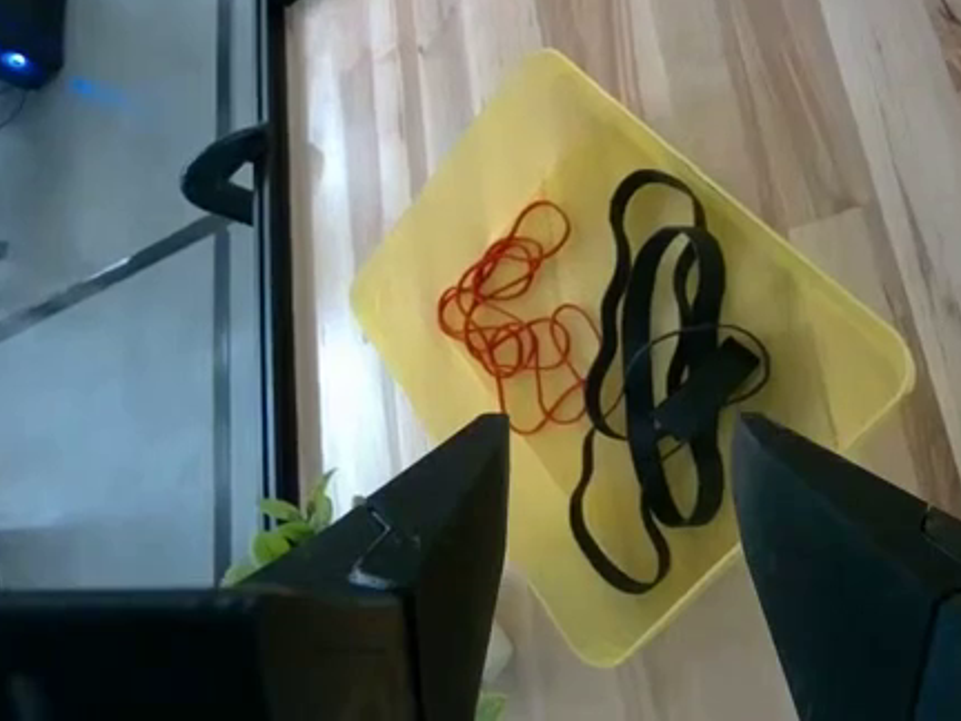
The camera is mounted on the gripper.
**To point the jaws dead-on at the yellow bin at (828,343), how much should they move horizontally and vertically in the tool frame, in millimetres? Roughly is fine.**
right 111, down 67

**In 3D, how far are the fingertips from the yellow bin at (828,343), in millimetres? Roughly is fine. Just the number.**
254

